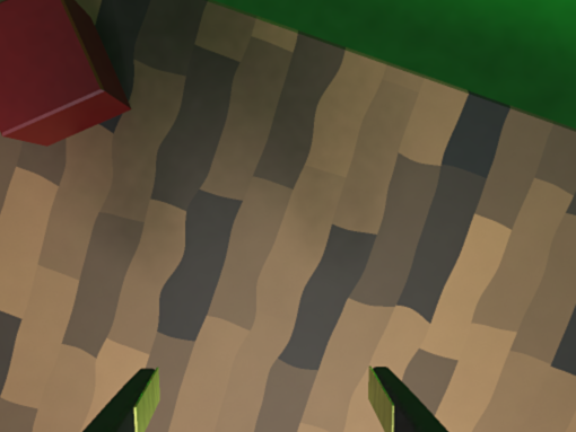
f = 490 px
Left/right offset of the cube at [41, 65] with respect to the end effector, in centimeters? left: 8.7
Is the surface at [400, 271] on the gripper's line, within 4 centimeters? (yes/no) no
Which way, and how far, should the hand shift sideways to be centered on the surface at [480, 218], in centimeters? right: 11.0
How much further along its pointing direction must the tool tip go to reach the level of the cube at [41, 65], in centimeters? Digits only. 3.9
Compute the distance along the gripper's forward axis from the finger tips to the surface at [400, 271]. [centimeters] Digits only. 8.5
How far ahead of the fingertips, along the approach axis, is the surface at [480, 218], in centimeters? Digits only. 8.6
